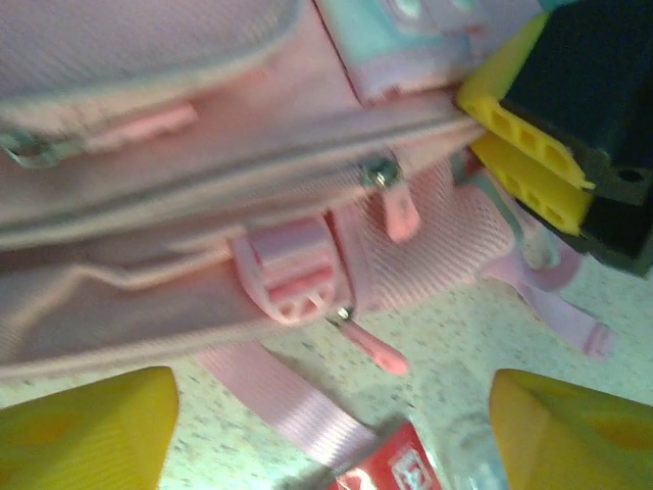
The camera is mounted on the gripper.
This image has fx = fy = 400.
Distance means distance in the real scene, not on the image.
Pixel column 568, row 64 from pixel column 323, row 456, distance?
Answer:
Looks like 192 millimetres.
Pixel column 530, row 153 from pixel column 404, row 134, distance?
Answer:
Looks like 41 millimetres.
Pixel column 576, row 352 from pixel column 213, row 354, distance?
Answer:
Looks like 248 millimetres.
For pixel column 576, row 352 and pixel column 213, row 354, which is farther from the camera?
Answer:
Pixel column 576, row 352 is further away.
